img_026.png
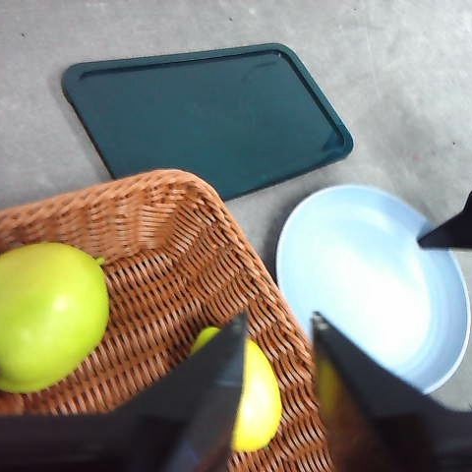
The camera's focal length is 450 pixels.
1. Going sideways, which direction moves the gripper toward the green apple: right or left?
left
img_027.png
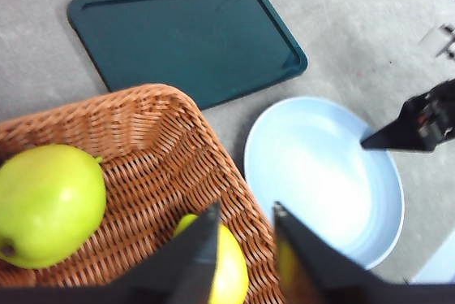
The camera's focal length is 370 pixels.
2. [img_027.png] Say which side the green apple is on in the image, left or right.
left
